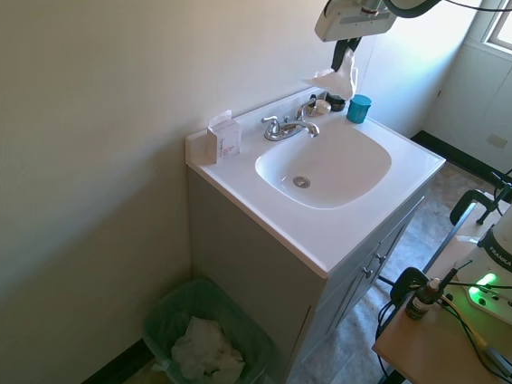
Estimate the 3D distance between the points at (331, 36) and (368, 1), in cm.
9.3
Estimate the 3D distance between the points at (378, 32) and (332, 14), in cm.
16.2
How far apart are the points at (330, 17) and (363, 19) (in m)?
0.092
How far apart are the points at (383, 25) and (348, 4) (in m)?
0.133
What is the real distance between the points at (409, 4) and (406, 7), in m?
0.006
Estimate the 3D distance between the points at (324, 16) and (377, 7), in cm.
10.4
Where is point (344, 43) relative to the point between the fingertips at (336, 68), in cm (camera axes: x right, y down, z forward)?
0.2, -2.9, -7.8
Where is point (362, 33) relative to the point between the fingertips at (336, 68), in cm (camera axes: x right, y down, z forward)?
4.0, -4.6, -8.8
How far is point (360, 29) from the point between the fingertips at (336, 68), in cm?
11.7
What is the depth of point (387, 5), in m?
0.584
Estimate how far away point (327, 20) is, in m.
0.695
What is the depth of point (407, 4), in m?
0.559
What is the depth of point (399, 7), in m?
0.569
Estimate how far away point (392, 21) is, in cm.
78.1
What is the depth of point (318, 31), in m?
0.719
